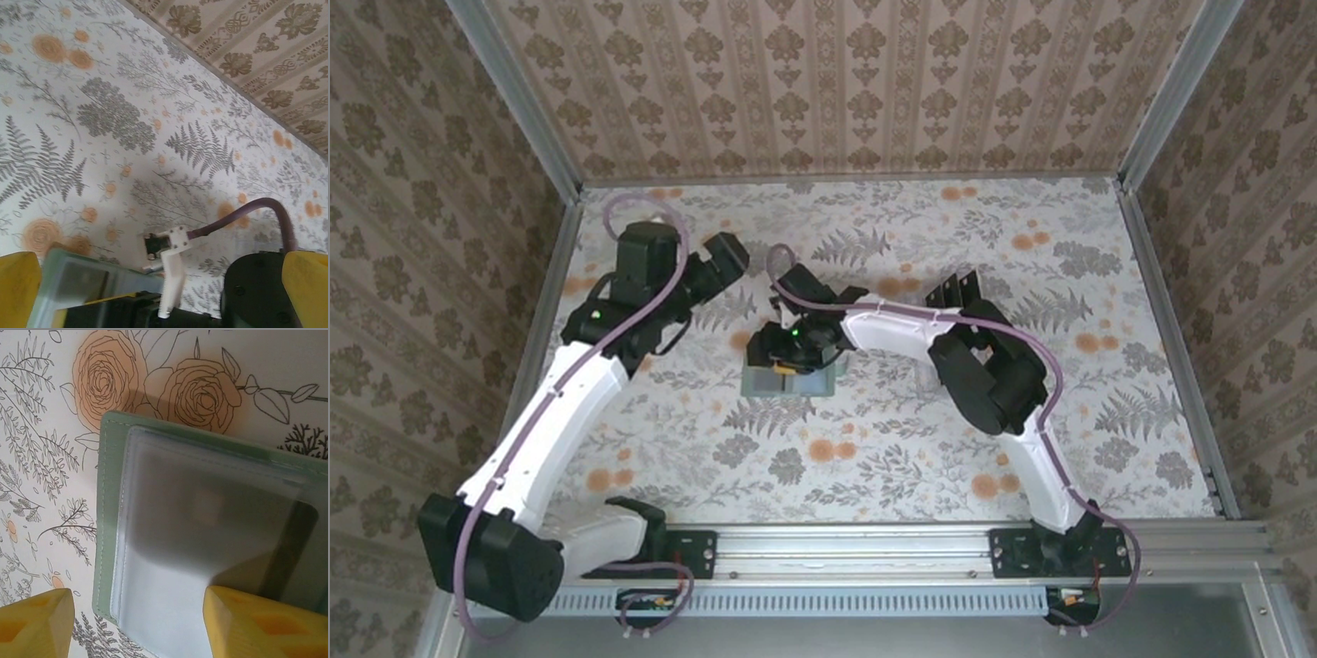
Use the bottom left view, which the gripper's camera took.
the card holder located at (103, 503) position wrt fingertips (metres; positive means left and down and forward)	[+0.015, -0.020, +0.033]
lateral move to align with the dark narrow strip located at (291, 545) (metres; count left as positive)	-0.041
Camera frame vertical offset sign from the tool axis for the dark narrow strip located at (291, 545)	up
